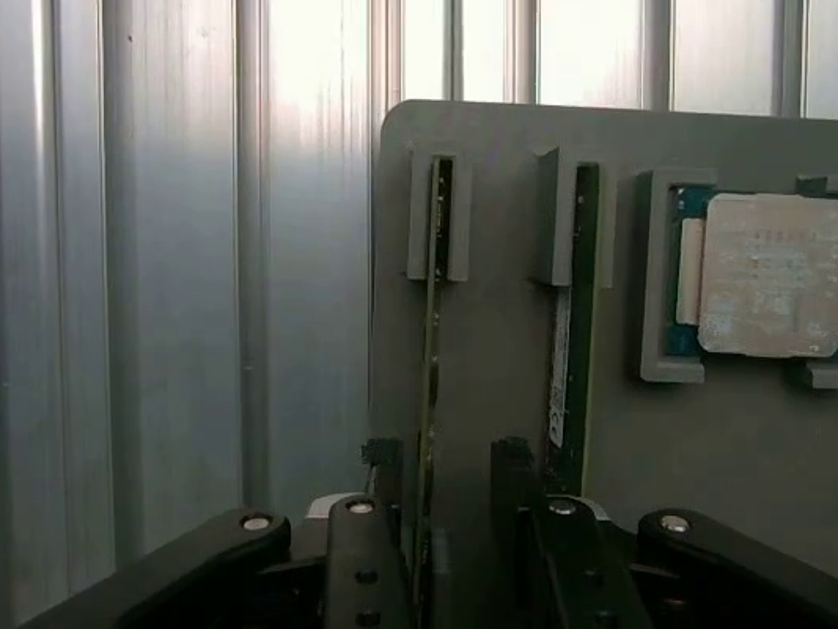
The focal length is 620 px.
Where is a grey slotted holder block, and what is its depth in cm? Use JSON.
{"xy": [516, 393], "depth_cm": 17.8}
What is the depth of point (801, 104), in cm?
18.2
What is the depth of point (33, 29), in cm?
18.3
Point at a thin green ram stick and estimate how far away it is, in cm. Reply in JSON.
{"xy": [431, 346], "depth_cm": 16.8}
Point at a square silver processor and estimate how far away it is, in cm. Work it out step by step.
Location: (774, 277)
Opposite edges: (772, 357), (786, 195)
Span in the image = √((786 - 772)² + (357 - 195)²) = 163 px
Real span ≈ 4.3 cm
Depth = focal length · real span / span in the image = 620 · 4.3 / 163 = 16.4 cm
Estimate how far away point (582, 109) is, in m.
0.18
